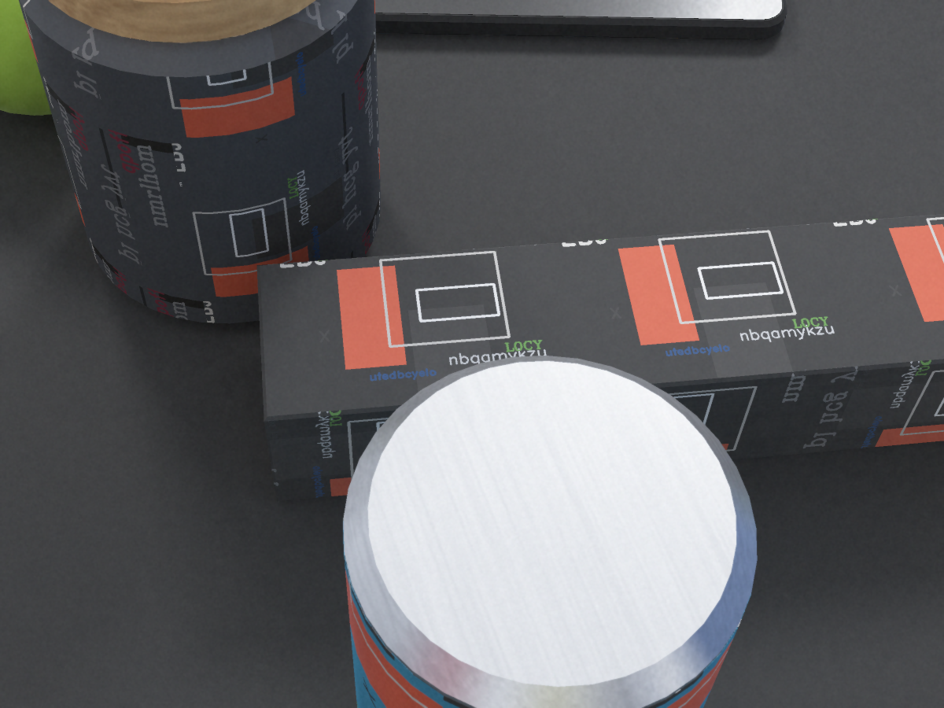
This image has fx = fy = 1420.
Who's farther from the camera here, the spot at pixel (382, 74) or the spot at pixel (164, 43)?

The spot at pixel (382, 74) is more distant.

How far is the spot at pixel (382, 74) located from the spot at pixel (737, 179)?

Roughly 0.117m in a straight line.

Who's closer to the camera, the spot at pixel (737, 179) or the spot at pixel (255, 270)?

The spot at pixel (255, 270) is the nearer one.

